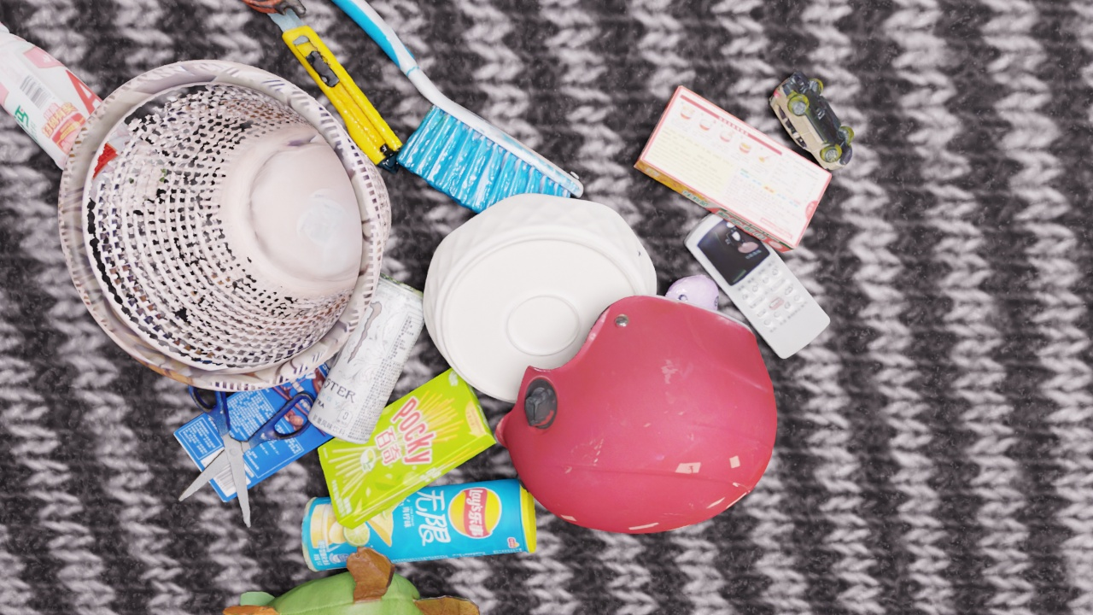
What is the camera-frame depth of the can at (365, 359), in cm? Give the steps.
Edge pixels: (405, 284), (333, 436)
Real span across the line of sight ~ 15.1 cm
Span in the image = sqrt((405 - 333)**2 + (436 - 284)**2) = 168 px
Focal length ~ 780 px
Depth = focal length * real span / span in the image = 780 * 15.1 / 168 = 70.1 cm
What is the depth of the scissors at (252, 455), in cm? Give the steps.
Edge pixels: (179, 499), (326, 366)
Real span across the line of sight ~ 18.4 cm
Span in the image = sqrt((326 - 179)**2 + (499 - 366)**2) = 198 px
Depth = focal length * real span / span in the image = 780 * 18.4 / 198 = 72.5 cm
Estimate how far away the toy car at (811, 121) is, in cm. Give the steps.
Edge pixels: (786, 78), (842, 167)
Real span across the line of sight ~ 9.1 cm
Span in the image = sqrt((842 - 786)**2 + (167 - 78)**2) = 105 px
Depth = focal length * real span / span in the image = 780 * 9.1 / 105 = 67.6 cm
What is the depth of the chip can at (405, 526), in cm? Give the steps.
Edge pixels: (301, 535), (535, 514)
Real span across the line of sight ~ 22.2 cm
Span in the image = sqrt((535 - 301)**2 + (535 - 514)**2) = 235 px
Depth = focal length * real span / span in the image = 780 * 22.2 / 235 = 73.7 cm
